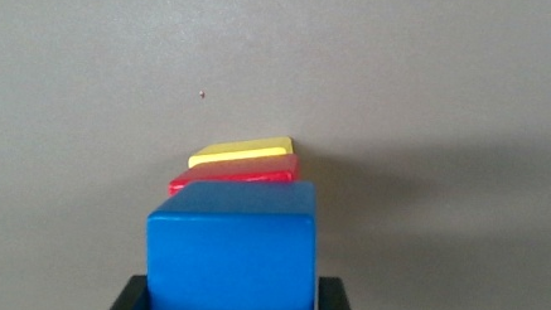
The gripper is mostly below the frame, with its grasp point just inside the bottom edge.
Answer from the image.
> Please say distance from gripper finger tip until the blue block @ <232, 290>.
2.6 cm
